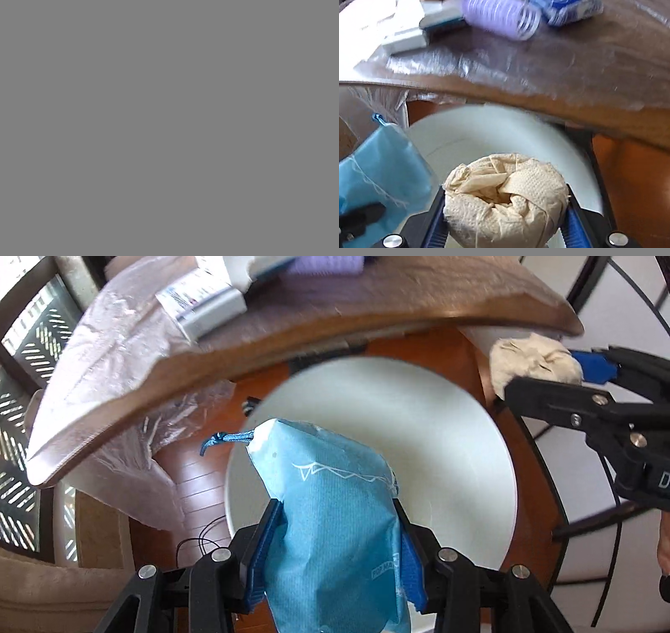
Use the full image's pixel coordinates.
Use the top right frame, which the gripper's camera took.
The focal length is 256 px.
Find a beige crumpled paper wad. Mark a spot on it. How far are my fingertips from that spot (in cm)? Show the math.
Where the fingertips would meet: at (508, 203), depth ~ 12.9 cm
Beige crumpled paper wad: at (505, 209), depth ~ 8.9 cm
Ahead = object depth - fingertip depth = 8.9 - 12.9 = -4.0 cm
Right of the fingertips ~ -0.1 cm
Down from the fingertips ~ -0.9 cm
Distance = sqrt(ahead**2 + right**2 + down**2) = sqrt((-4.0)**2 + (-0.1)**2 + (-0.9)**2) = 4.1 cm
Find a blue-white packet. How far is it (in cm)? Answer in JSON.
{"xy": [563, 4], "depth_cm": 21.9}
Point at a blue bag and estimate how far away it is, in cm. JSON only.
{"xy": [361, 184], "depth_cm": 15.3}
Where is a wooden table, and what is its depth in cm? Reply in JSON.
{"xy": [642, 52], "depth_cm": 20.9}
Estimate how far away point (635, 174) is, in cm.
98.8
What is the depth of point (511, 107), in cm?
19.6
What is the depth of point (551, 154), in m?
0.295
